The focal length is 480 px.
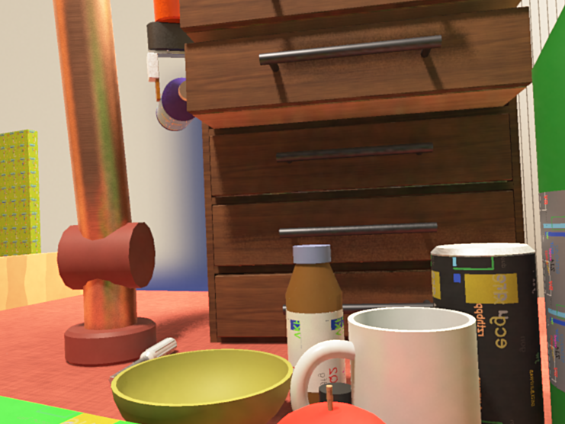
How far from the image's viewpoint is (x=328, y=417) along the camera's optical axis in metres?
0.197

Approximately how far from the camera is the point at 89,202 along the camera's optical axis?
1.696 feet

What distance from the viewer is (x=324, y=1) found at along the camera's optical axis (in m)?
0.476

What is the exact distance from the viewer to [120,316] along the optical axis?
20.84 inches

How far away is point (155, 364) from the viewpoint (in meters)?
0.372

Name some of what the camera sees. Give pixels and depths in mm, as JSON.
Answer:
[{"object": "bottle", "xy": [314, 313], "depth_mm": 362}, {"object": "can", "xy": [501, 330], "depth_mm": 297}, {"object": "bowl", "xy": [205, 386], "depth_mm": 381}]

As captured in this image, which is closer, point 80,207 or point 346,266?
point 80,207

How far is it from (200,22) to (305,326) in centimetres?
32.9

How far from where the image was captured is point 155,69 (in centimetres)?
81.2

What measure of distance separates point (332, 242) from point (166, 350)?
22.1 cm

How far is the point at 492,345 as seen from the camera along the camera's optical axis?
29.8cm

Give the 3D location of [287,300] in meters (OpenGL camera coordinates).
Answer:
(0.004, -0.070, -0.377)

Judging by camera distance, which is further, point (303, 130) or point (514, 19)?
point (303, 130)

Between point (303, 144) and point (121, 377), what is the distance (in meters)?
0.332

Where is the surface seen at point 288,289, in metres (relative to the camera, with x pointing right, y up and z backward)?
(0.005, -0.061, -0.379)

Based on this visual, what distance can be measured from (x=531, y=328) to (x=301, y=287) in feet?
0.515

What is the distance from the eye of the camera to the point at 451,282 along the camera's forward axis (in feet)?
1.027
